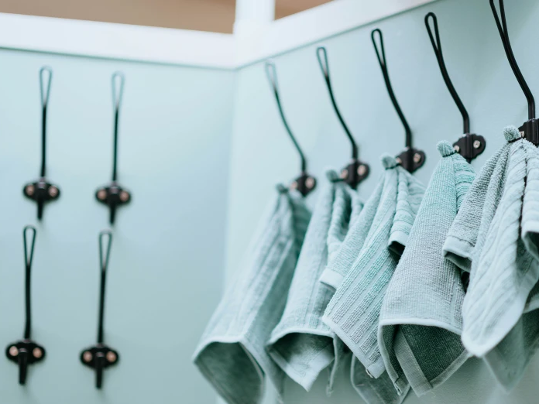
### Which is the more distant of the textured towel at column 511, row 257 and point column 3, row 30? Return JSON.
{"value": "point column 3, row 30"}

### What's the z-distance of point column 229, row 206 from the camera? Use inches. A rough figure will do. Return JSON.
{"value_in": 48}

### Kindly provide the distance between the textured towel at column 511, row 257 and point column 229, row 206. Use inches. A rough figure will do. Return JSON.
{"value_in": 19}

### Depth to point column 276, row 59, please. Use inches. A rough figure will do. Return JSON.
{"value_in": 47}

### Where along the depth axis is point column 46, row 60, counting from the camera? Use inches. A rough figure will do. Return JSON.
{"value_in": 47}

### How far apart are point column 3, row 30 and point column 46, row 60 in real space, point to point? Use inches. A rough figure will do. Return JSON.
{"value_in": 2}

